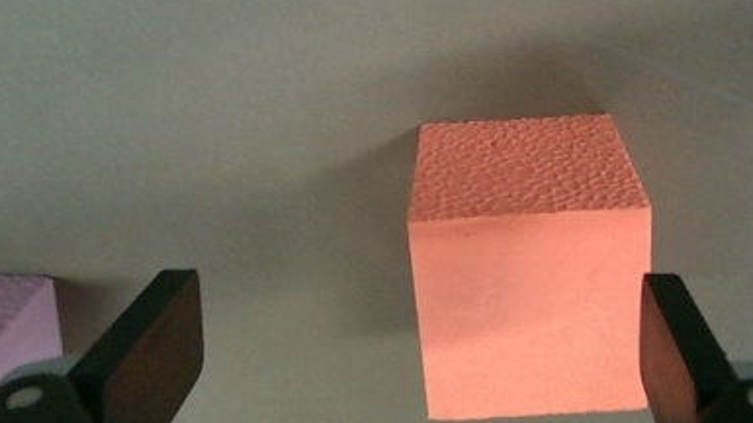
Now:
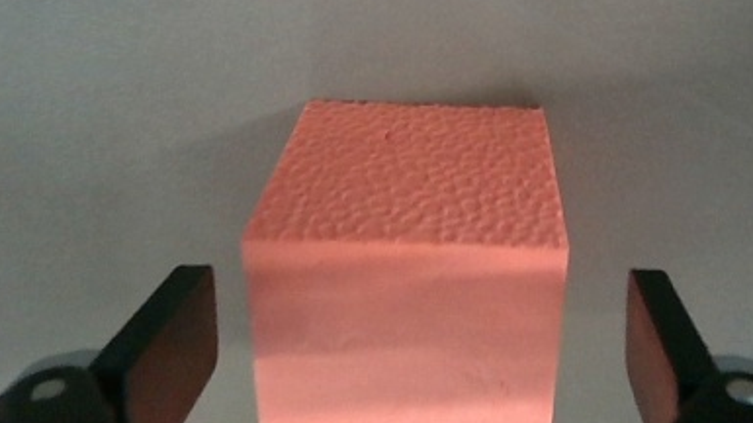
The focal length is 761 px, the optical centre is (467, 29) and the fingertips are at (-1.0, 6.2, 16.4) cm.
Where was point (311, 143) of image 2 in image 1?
[437, 154]
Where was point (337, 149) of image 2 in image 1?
[457, 156]
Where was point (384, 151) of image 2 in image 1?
[494, 154]
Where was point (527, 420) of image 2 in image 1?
[630, 350]
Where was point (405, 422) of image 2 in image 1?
[535, 360]
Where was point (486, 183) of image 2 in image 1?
[578, 169]
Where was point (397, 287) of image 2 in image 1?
[523, 250]
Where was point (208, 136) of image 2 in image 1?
[343, 160]
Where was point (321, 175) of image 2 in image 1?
[452, 174]
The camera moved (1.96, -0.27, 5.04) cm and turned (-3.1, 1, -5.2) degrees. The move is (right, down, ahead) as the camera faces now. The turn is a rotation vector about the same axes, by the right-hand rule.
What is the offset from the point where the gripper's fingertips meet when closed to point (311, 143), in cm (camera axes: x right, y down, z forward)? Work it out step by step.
Same point in image 1: (437, 154)
Lens distortion: small
Without the rotation = (437, 154) rotated by (3.1, -1, 5.2) degrees = (415, 108)
Parallax in x = 415 − 311 = 104 px
Pixels from centre = 415 − 467 = -52 px
Depth = (focal length × move right − pixels from centre × move ahead) / parallax = (761 × 1.96 − (-52) × 5.04) / 104 = (1491.56 − (-262.08)) / 104 = 1753.64 / 104 = 16.9 cm
Right of the camera = (x − centre x) × depth / focal length = (311 − 467) × 16.9 / 761 = -3.5 cm
Down from the camera = (y − centre y) × depth / focal length = (143 − 29) × 16.9 / 761 = 2.5 cm
From the fingertips = (right, down, depth) − fingertips = (-3.5, 2.5, 16.9) − (-1.0, 6.2, 16.4) = (-2.5, -3.7, 0.5) cm
Between the fingers? no
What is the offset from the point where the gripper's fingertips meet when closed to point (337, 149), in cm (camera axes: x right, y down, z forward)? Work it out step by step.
Same point in image 1: (457, 156)
Lens distortion: small
Without the rotation = (457, 156) rotated by (3.1, -1, 5.2) degrees = (434, 112)
Parallax in x = 434 − 337 = 97 px
Pixels from centre = 434 − 467 = -33 px
Depth = (focal length × move right − pixels from centre × move ahead) / parallax = (761 × 1.96 − (-33) × 5.04) / 97 = (1491.56 − (-166.32)) / 97 = 1657.88 / 97 = 17.1 cm
Right of the camera = (x − centre x) × depth / focal length = (337 − 467) × 17.1 / 761 = -2.9 cm
Down from the camera = (y − centre y) × depth / focal length = (149 − 29) × 17.1 / 761 = 2.7 cm
From the fingertips = (right, down, depth) − fingertips = (-2.9, 2.7, 17.1) − (-1.0, 6.2, 16.4) = (-1.9, -3.5, 0.7) cm
Between the fingers? no
